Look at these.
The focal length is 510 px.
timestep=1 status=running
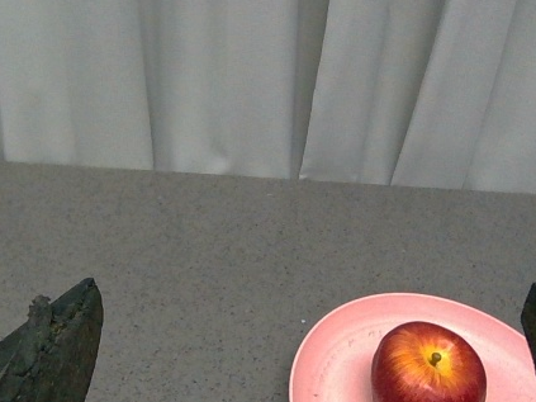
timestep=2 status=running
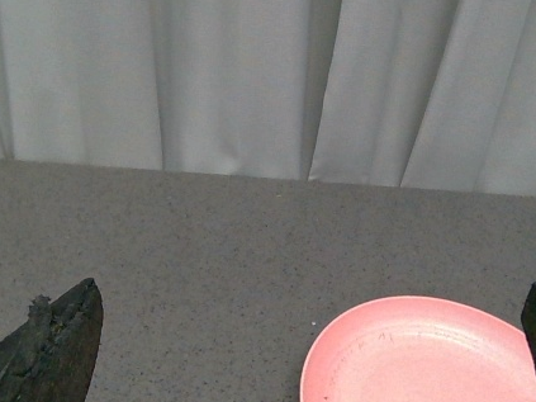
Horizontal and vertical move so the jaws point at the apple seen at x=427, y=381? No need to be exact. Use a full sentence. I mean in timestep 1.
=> The lateral and vertical move bringing the gripper in line with the apple seen at x=427, y=381 is 10 centimeters right and 20 centimeters down.
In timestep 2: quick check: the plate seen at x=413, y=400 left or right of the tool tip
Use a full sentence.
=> With respect to the fingers, the plate seen at x=413, y=400 is located on the right.
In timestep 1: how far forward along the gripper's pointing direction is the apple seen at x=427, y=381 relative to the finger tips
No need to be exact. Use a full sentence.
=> Along where the gripper points, the separation between its tips and the apple seen at x=427, y=381 is 15 centimeters.
